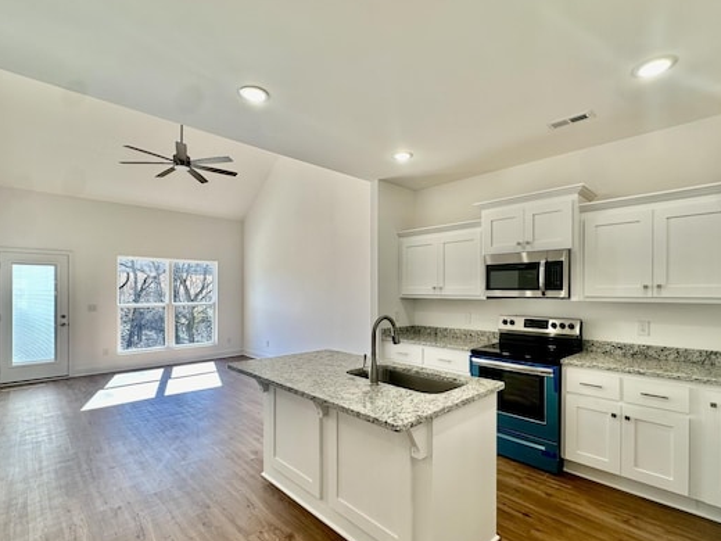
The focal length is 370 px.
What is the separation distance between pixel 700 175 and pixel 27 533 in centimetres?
506

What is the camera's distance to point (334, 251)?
18.9 ft

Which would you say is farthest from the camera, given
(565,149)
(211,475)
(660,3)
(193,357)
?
(193,357)

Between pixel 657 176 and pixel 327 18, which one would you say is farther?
pixel 657 176

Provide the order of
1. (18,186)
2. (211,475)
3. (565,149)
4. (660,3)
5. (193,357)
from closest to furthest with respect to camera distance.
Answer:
(660,3) → (211,475) → (565,149) → (18,186) → (193,357)

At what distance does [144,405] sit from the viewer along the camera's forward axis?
14.9 feet

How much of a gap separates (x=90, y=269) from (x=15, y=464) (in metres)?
4.03

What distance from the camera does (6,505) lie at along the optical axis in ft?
7.98

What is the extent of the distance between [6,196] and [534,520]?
7730 millimetres

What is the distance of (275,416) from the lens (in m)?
2.55

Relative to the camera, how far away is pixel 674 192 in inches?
101

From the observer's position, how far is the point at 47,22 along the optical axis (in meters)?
1.86

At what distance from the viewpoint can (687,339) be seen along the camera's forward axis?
2692 millimetres

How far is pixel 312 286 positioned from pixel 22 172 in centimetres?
447

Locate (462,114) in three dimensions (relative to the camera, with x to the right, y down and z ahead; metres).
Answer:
(0.73, -1.10, 2.70)

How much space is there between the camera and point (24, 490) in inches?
103

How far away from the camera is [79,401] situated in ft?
15.5

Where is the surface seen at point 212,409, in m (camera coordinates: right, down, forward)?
(-1.74, 1.66, 4.34)

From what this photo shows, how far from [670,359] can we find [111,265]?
7.68 metres

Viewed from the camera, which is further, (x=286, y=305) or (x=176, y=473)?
(x=286, y=305)

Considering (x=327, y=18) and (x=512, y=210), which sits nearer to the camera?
(x=327, y=18)

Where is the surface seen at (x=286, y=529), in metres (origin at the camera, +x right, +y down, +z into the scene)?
(-0.44, 1.55, 2.14)

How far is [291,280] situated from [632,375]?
524 cm
